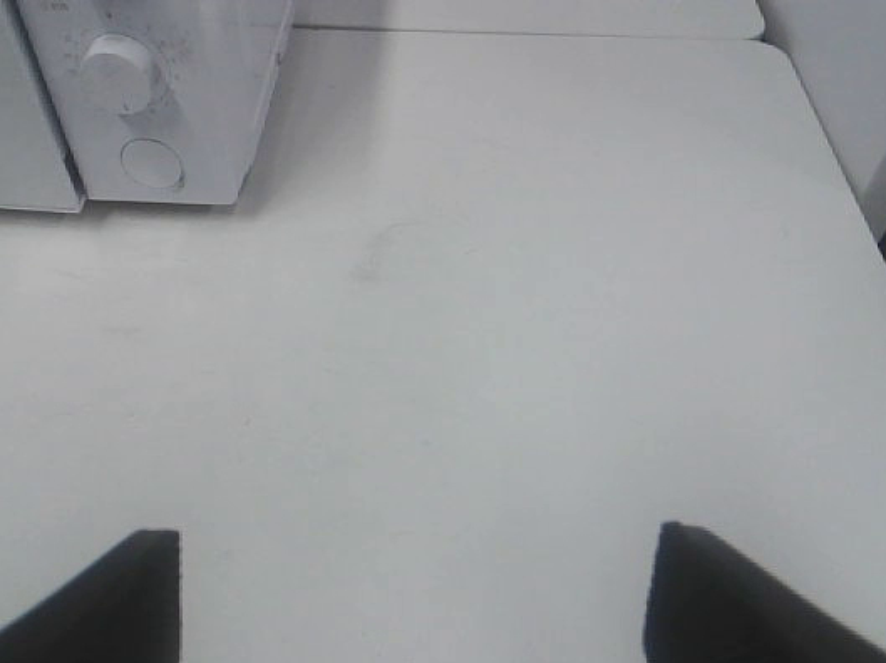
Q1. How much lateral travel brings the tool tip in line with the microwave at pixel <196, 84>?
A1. Roughly 11.0 centimeters to the left.

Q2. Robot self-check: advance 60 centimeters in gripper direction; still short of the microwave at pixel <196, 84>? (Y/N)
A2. N

